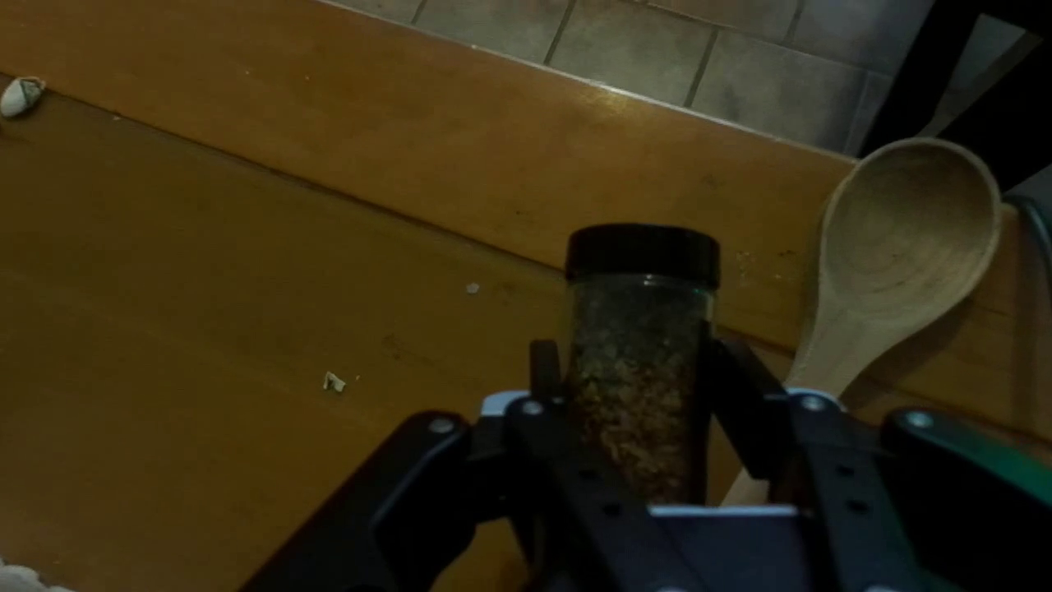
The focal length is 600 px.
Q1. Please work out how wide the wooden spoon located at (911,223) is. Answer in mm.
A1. 51 mm

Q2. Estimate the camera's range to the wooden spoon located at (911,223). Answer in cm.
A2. 21.5 cm

